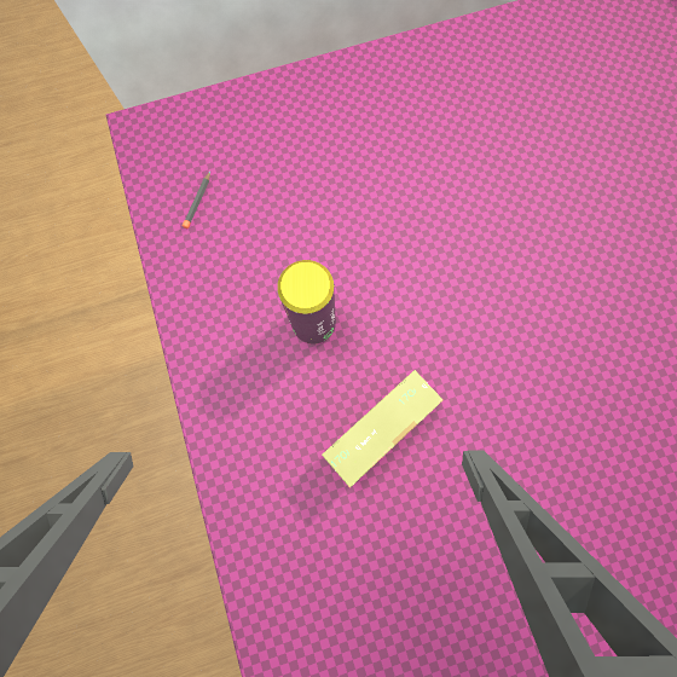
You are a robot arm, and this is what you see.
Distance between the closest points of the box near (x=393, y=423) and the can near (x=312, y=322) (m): 0.097
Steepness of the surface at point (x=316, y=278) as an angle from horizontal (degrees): 0
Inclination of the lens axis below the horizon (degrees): 76
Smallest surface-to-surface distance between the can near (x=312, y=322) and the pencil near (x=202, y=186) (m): 0.177
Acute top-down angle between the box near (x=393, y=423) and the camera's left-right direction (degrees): 42
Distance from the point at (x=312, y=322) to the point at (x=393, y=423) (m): 0.132
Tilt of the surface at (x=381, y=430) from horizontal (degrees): 0
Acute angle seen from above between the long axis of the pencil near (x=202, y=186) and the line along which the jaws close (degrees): 71
